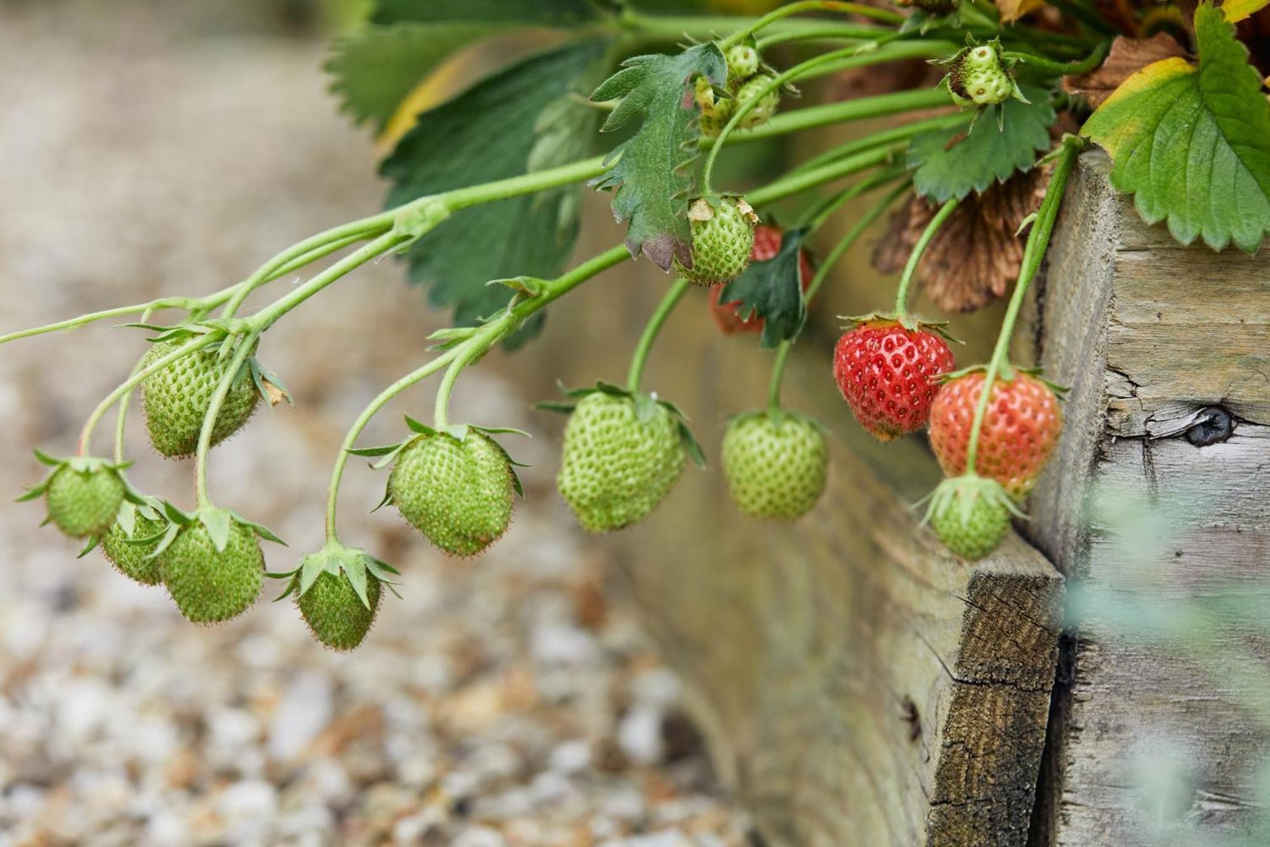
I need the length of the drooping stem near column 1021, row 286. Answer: 7 centimetres.
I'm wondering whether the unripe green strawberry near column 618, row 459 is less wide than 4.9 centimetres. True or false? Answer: True.
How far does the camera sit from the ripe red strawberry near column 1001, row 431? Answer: 36 centimetres.
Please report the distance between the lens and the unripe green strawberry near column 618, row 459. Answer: 43 centimetres.
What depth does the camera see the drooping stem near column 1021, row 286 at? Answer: 37 centimetres.
